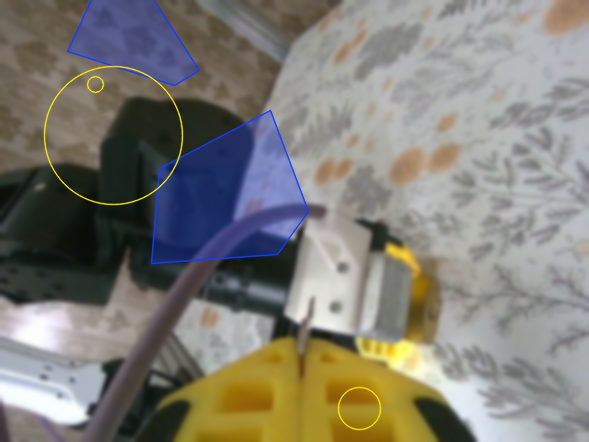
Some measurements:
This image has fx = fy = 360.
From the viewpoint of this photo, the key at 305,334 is 8.9 centimeters away.
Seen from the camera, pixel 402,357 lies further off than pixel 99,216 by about 6.8 centimeters.
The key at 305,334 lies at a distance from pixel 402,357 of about 19.1 centimeters.
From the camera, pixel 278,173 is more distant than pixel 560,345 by 41.2 centimeters.
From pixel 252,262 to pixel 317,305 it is 5.4 centimeters.
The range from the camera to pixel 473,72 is 32.7 centimeters.
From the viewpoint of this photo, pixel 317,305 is 18.5 centimeters away.
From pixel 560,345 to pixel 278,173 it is 47.1 centimeters.
